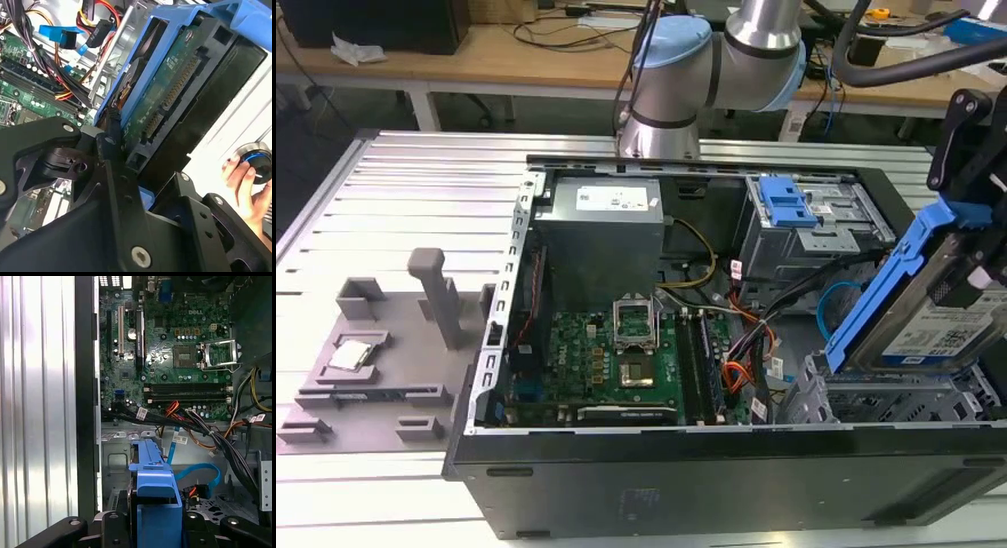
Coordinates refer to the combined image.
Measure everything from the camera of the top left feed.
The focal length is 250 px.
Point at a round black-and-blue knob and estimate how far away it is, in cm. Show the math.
Position in the image: (255, 160)
Edges: (246, 143), (270, 179)
Size in the image = sqrt((270 - 246)^2 + (179 - 143)^2) = 43 px
True size ≈ 7.4 cm
Distance = focal length * true size / size in the image = 250 * 7.4 / 43 = 43.0 cm
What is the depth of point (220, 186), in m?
0.48
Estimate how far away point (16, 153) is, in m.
0.08
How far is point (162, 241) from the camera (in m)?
0.08
